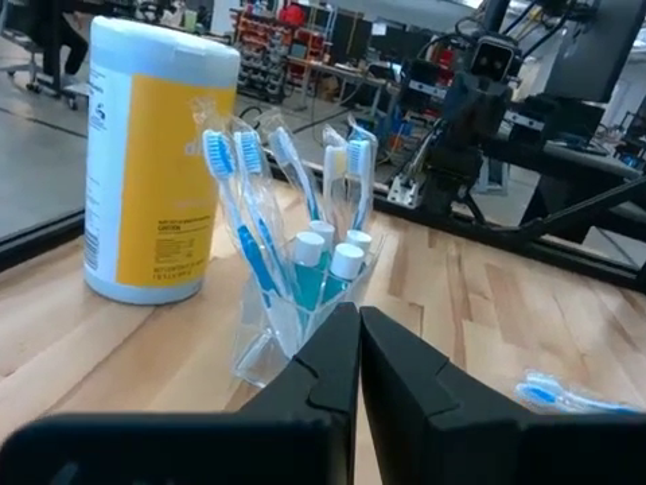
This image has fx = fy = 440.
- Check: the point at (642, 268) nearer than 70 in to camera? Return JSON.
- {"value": true}
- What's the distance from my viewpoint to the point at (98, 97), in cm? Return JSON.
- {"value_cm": 32.5}
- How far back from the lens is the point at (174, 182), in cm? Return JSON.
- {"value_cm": 35.3}
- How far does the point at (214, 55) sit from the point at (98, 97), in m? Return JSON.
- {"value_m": 0.093}
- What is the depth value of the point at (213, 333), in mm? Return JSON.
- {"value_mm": 387}
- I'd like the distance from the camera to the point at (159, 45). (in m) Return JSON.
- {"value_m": 0.304}
